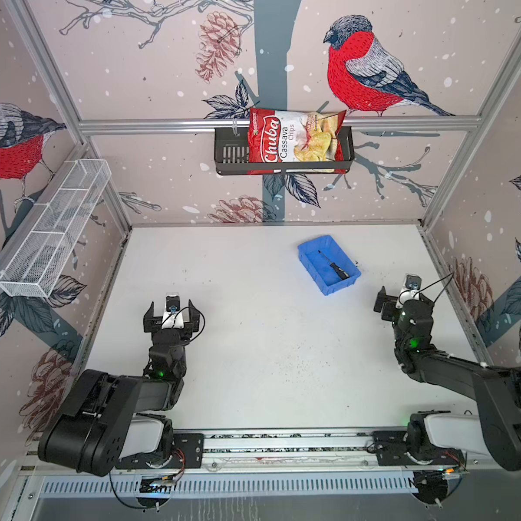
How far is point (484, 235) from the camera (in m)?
0.940
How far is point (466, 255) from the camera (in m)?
1.048
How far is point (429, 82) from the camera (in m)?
0.880
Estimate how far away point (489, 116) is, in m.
0.906
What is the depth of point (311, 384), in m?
0.850
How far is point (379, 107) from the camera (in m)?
0.930
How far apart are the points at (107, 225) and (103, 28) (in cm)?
61.3
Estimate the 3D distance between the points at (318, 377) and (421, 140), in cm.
79.7
